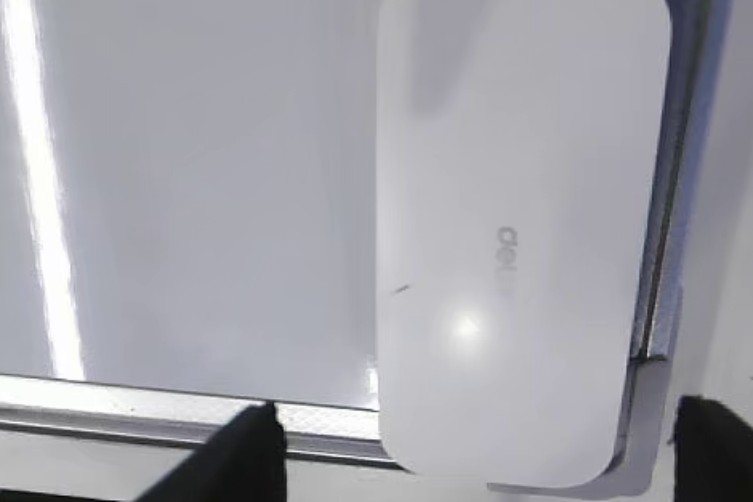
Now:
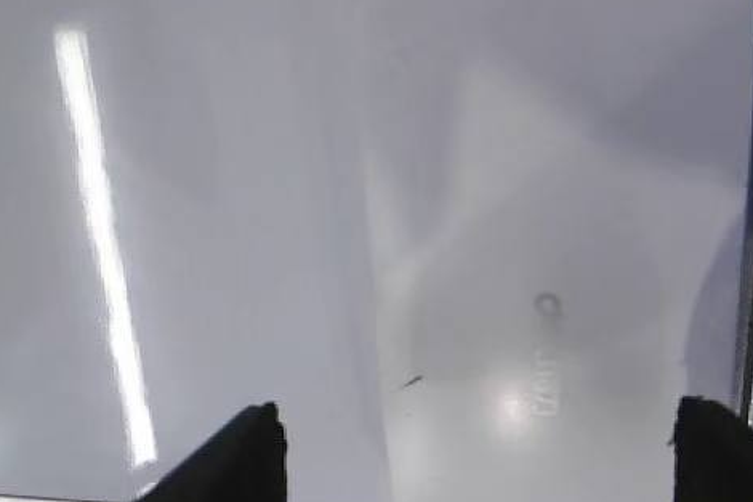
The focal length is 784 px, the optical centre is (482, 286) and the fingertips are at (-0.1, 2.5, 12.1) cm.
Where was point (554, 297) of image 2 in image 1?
[513, 231]
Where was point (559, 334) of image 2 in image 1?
[516, 259]
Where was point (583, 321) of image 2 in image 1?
[536, 253]
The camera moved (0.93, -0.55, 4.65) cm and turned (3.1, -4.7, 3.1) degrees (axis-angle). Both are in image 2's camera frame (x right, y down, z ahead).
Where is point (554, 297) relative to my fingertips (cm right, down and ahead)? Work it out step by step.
Match in image 1: (513, 231)
Lens distortion: small
Corrected for the turn = (513, 231) rotated by (-3.1, 4.7, -3.1) degrees = (576, 270)
Shift in y = 270 - 297 = -27 px
Pixels from centre = 270 - 286 = -16 px
Depth = (focal length * move down - pixels from centre * move ahead) / shift = (784 * (-0.55) - (-16) * 4.65) / (-27) = (-431.2 - (-74.4)) / (-27) = -356.8 / (-27) = 13.2 cm
Right of the camera = (x - centre x) * depth / focal length = (554 - 482) * 13.2 / 784 = 1.2 cm
Down from the camera = (y - centre y) * depth / focal length = (297 - 286) * 13.2 / 784 = 0.2 cm
Offset = (right, down, depth) - fingertips = (1.2, 0.2, 13.2) - (-0.1, 2.5, 12.1) = (1.3, -2.3, 1.1) cm
Would closing now pinch that exact spot? no
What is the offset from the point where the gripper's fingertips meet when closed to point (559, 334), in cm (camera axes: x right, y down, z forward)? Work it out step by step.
Match in image 1: (516, 259)
Lens distortion: small
Corrected for the turn = (516, 259) rotated by (-3.1, 4.7, -3.1) degrees = (580, 298)
Shift in y = 298 - 334 = -36 px
Pixels from centre = 298 - 286 = 12 px
Depth = (focal length * move down - pixels from centre * move ahead) / shift = (784 * (-0.55) - 12 * 4.65) / (-36) = (-431.2 - 55.8) / (-36) = -487 / (-36) = 13.5 cm
Right of the camera = (x - centre x) * depth / focal length = (559 - 482) * 13.5 / 784 = 1.3 cm
Down from the camera = (y - centre y) * depth / focal length = (334 - 286) * 13.5 / 784 = 0.8 cm
Offset = (right, down, depth) - fingertips = (1.3, 0.8, 13.5) - (-0.1, 2.5, 12.1) = (1.4, -1.7, 1.4) cm
Would closing now pinch that exact spot? no
